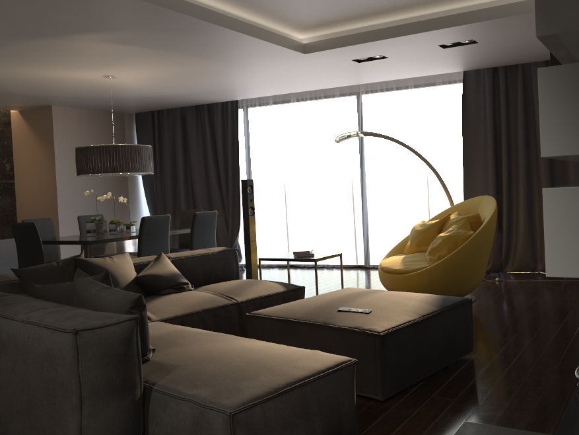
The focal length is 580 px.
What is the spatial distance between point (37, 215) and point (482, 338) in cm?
687

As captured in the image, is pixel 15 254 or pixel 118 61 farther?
pixel 15 254

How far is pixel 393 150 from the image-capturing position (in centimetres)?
783

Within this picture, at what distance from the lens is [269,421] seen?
2.17 meters

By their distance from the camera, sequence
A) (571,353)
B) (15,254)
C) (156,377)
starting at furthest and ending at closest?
(15,254)
(571,353)
(156,377)

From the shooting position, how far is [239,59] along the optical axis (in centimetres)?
595

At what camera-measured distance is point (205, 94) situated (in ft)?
26.0

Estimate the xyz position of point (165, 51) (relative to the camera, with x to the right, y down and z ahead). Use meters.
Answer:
(-1.16, -1.55, 5.55)

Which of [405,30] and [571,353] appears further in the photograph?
[405,30]

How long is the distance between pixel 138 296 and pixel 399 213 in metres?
5.72

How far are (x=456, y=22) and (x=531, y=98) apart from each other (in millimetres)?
2336

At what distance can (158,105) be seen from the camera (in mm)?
8765

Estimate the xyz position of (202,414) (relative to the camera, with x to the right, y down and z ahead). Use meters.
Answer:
(-0.31, 0.71, 2.17)

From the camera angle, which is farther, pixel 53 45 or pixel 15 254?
pixel 15 254

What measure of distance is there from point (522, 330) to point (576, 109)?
387 centimetres

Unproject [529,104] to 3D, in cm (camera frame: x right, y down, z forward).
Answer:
(288, -136, 672)

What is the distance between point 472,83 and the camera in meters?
6.97

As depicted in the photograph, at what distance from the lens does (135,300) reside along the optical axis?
258cm

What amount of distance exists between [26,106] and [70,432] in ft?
23.9

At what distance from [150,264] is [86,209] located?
16.0ft

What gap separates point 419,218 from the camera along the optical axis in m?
7.76

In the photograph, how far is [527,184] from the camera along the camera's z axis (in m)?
6.74

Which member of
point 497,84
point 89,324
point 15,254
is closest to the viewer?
point 89,324
